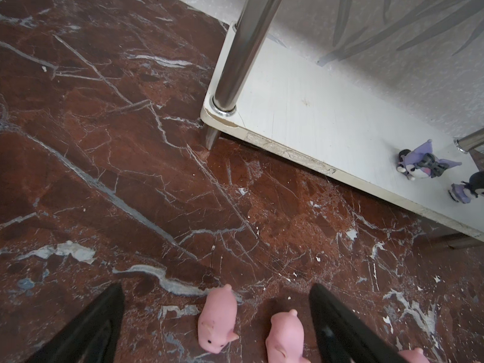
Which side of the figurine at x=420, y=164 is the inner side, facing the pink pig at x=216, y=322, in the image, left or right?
left

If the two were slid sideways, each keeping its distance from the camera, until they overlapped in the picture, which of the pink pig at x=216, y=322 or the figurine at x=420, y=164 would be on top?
the pink pig

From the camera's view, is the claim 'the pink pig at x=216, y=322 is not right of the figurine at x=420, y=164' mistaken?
no

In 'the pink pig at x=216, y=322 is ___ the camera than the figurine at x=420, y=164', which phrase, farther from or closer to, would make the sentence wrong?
farther from

